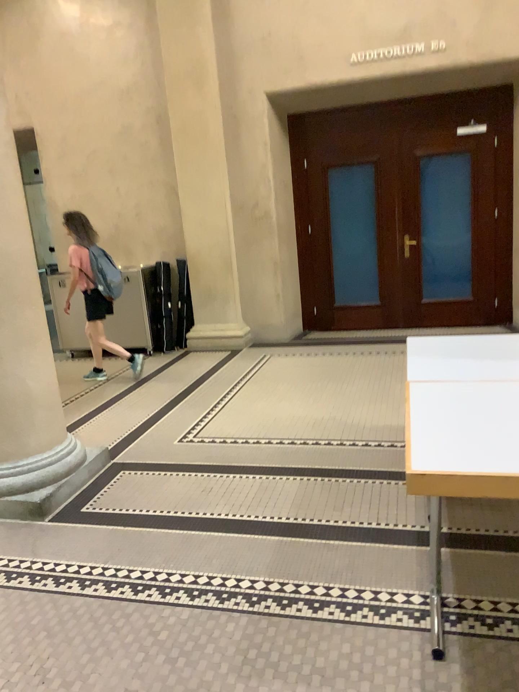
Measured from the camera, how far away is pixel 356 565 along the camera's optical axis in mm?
2424

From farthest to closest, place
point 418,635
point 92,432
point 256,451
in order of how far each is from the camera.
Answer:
point 92,432, point 256,451, point 418,635

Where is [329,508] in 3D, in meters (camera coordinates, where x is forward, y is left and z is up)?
(2.90, -0.36, -0.86)

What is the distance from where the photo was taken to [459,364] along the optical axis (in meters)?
2.59

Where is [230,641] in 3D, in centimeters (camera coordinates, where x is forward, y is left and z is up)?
(207, 10, -109)

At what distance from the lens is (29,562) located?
2650mm

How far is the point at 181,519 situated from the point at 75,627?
804 mm

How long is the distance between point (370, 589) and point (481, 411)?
2.79 ft

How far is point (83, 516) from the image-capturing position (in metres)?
3.02

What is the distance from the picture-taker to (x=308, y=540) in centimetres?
262

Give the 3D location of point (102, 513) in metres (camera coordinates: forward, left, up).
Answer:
(3.03, 0.82, -0.93)

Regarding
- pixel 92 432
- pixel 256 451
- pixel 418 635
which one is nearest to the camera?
pixel 418 635

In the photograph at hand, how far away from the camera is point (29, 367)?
3150 millimetres

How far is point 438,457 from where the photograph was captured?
1.72 m

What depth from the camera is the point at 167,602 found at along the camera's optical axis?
2.30 m

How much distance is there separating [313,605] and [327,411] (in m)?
2.19

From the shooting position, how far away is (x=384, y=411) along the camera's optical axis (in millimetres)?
4191

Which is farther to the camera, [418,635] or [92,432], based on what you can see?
[92,432]

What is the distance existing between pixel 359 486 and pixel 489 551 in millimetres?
818

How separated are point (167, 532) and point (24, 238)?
5.68 feet

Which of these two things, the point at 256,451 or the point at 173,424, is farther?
the point at 173,424

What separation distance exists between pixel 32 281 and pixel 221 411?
1899 mm
